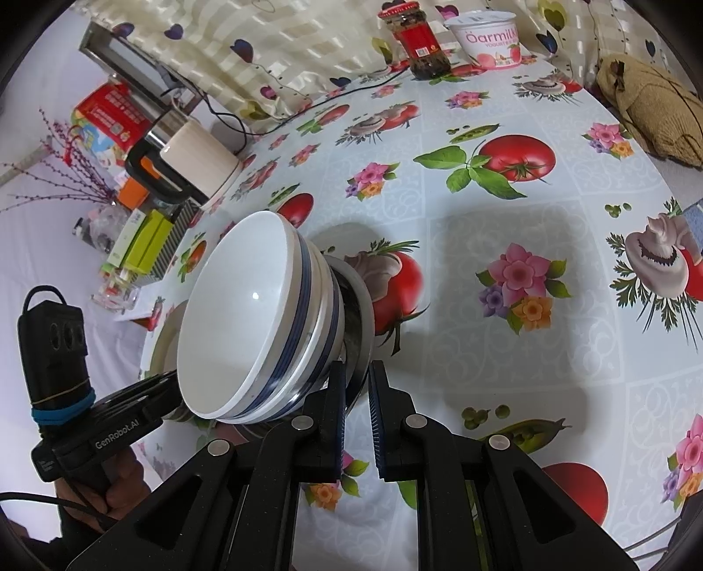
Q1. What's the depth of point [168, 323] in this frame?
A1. 304 mm.

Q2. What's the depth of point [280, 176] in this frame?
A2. 367 mm.

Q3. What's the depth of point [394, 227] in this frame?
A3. 204 mm.

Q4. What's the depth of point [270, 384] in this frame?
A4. 97 mm.

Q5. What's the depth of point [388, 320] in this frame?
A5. 173 mm.

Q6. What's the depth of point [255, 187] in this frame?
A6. 406 mm.

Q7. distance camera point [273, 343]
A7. 91 mm.

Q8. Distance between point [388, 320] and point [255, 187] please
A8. 359 mm.

